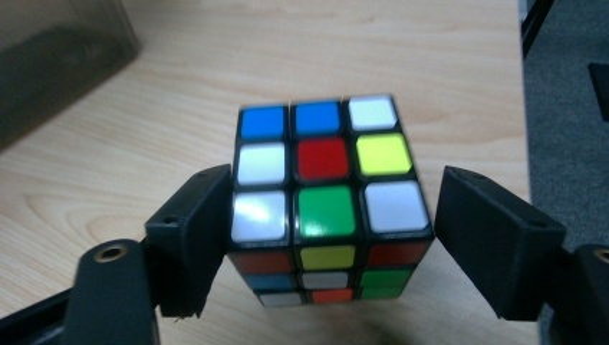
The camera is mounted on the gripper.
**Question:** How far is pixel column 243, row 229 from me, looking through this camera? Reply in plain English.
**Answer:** Close to 7.5 cm.

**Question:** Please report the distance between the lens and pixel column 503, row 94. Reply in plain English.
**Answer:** Close to 18.8 cm.

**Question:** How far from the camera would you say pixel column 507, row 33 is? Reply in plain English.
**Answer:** 22.6 cm from the camera.

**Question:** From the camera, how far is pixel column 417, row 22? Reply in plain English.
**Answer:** 24.4 cm or so.

